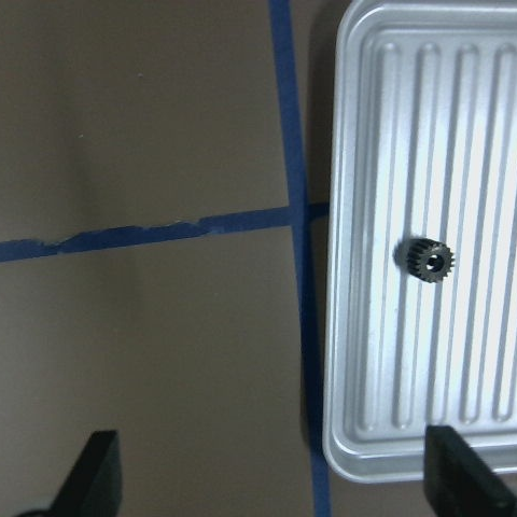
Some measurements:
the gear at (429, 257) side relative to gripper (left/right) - Right
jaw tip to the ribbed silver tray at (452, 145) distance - 0.178 m
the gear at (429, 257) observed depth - 0.253 m
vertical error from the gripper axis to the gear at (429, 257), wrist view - Up by 0.047 m
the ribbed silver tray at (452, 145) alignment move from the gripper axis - Right by 0.100 m, up by 0.104 m
